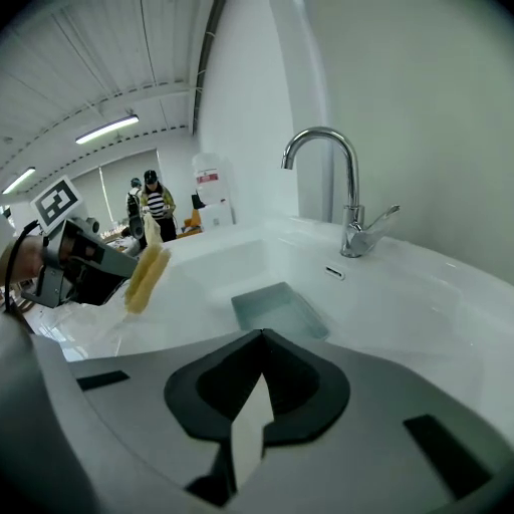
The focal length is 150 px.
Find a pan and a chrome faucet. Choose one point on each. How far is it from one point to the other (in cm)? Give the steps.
Pan: pixel (279, 309), depth ≈ 38.1 cm
Chrome faucet: pixel (351, 226), depth ≈ 27.8 cm
Difference across the image ≈ 24.1 cm
Depth difference = 38.1 - 27.8 = 10.3 cm
Straight-line distance = sqrt(difference across the image^2 + depth difference^2) = sqrt(24.1^2 + 10.3^2) = 26.2 cm
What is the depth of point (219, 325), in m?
0.347
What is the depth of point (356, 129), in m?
0.357
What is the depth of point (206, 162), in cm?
121.1
